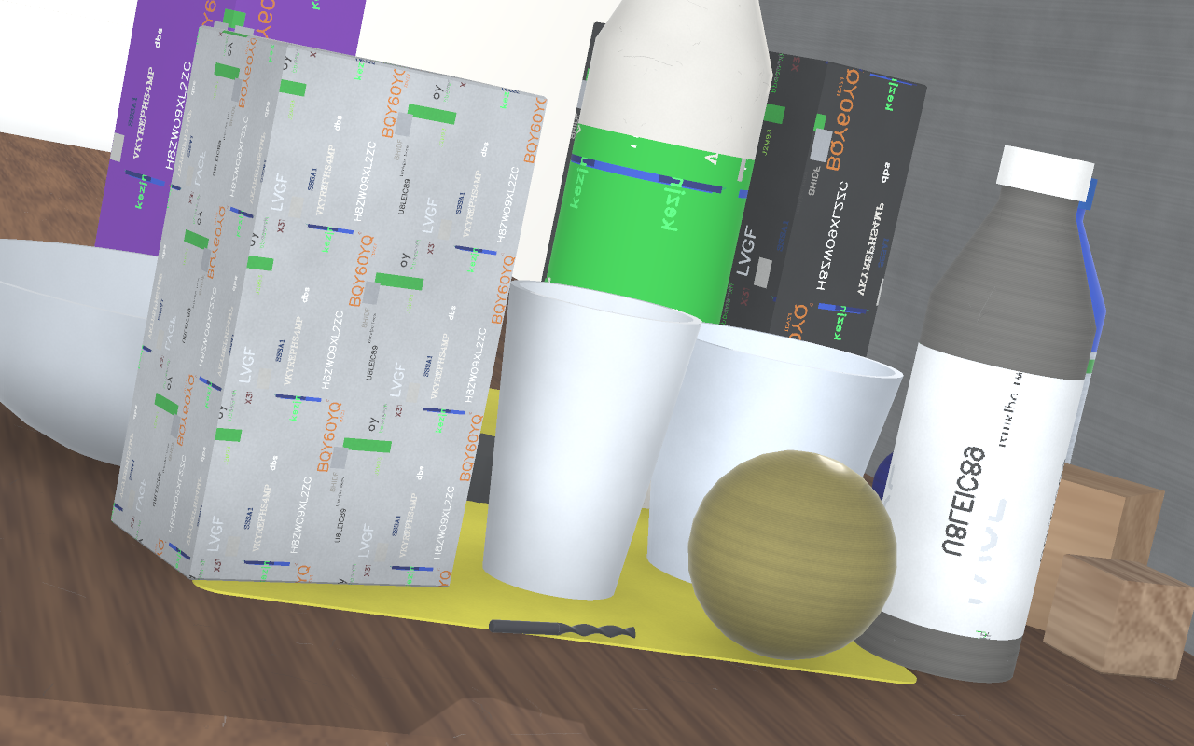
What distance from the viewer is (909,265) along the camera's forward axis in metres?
1.747

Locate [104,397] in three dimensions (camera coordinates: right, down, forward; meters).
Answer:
(-0.165, 0.008, 0.700)

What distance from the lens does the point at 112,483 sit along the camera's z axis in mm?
720

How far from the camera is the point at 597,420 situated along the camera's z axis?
2.211ft

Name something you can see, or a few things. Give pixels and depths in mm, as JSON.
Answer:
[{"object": "cup", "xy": [578, 433], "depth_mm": 675}]

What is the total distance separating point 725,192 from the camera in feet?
2.805

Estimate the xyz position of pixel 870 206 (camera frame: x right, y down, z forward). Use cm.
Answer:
(12.2, -7.4, 92.6)

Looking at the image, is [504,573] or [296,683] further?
[504,573]

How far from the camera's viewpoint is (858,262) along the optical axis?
36.60 inches

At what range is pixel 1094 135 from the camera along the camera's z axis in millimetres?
1507

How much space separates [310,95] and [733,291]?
1.161ft

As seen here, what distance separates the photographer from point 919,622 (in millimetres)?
689

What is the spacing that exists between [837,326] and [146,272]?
30.2 centimetres

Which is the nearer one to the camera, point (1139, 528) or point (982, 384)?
point (982, 384)

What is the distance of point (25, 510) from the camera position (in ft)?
2.165

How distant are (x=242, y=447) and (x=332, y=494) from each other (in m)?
0.036

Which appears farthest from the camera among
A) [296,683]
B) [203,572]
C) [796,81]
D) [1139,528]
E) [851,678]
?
[796,81]

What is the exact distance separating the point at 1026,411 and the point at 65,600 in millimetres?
308
